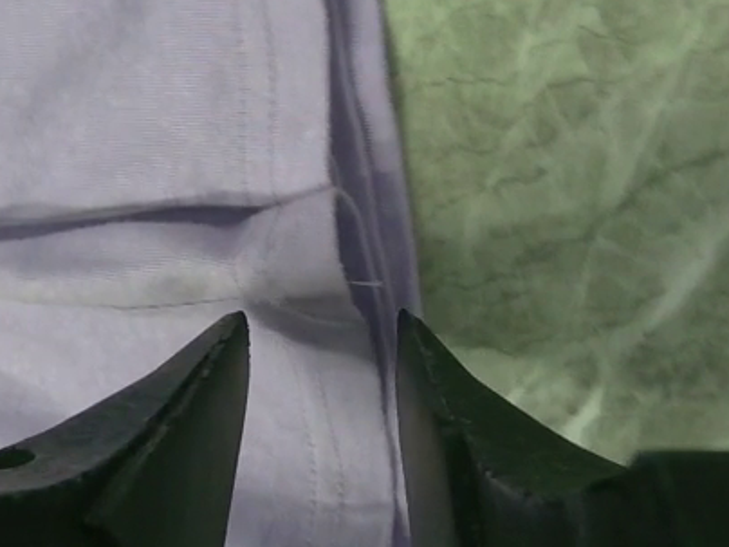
The spot at (634, 22) and the stitched hem @ (356, 266) are 0.069m apart.
From the viewpoint, the spot at (38, 351) is farther than the stitched hem @ (356, 266) by approximately 0.039m.
The camera's distance to the spot at (221, 340) comes out to 0.125m.
Along the camera's viewing axis, the spot at (24, 333) is 0.187m out.
Of the spot at (139, 76) and the spot at (127, 342), the one farther from the camera is the spot at (127, 342).
